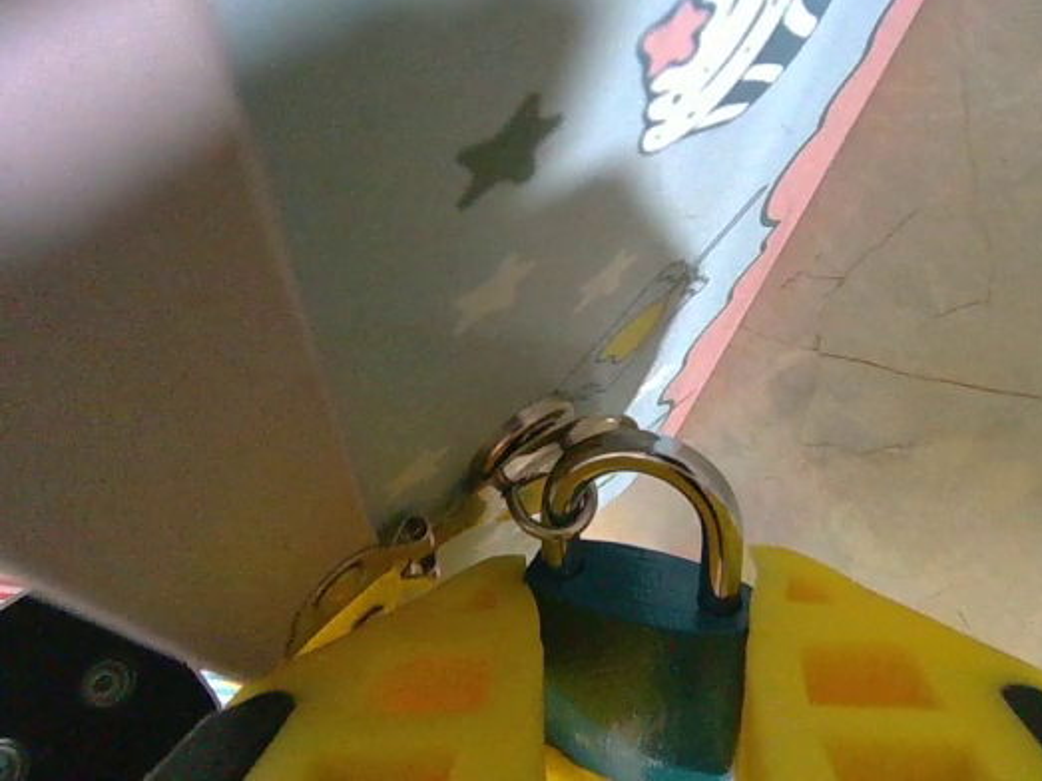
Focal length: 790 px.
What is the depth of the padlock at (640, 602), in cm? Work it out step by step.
Real size ~ 2.2 cm
Edge pixels: (536, 600), (747, 606)
Apparent size = sqrt((747 - 536)**2 + (606 - 600)**2) = 211 px
Distance from the camera = focal length * real size / apparent size = 790 * 2.2 / 211 = 8.2 cm
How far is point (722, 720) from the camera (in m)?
0.07
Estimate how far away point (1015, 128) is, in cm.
6.9
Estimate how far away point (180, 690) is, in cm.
14.1
